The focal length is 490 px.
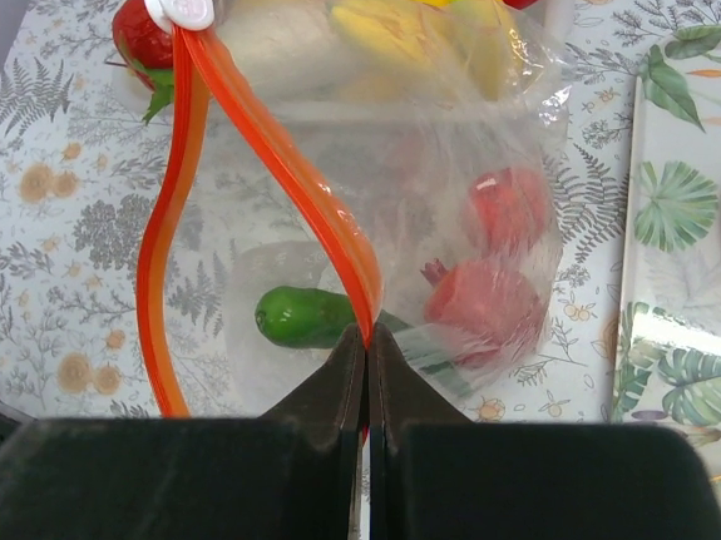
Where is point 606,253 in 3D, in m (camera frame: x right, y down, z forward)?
(0.191, -0.013, 0.377)

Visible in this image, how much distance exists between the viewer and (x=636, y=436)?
0.033m

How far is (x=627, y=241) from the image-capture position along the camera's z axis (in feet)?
1.210

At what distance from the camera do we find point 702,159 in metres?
0.365

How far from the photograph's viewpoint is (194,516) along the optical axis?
30 mm

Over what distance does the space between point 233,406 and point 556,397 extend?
10.65 inches

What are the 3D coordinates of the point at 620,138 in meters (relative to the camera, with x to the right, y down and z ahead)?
(0.210, -0.106, 0.390)

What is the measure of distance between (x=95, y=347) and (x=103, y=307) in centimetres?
4.0

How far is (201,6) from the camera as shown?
0.123 m

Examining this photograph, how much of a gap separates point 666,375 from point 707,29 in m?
0.266

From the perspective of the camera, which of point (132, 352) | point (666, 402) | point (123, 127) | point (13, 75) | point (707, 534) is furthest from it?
point (13, 75)

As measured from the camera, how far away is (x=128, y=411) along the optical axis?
0.465 meters

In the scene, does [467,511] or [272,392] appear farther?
[272,392]

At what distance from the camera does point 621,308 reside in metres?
0.351

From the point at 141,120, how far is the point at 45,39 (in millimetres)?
193

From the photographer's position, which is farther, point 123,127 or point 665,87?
point 123,127

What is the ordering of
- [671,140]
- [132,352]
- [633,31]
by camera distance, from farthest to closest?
1. [132,352]
2. [633,31]
3. [671,140]

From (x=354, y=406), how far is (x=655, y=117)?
403mm

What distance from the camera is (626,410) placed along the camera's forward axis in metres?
0.348

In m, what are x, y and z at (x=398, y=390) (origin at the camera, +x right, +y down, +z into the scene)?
(0.007, 0.023, 0.093)

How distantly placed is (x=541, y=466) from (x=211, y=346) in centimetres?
45.1

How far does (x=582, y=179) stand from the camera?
392 millimetres

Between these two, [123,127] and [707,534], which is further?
[123,127]
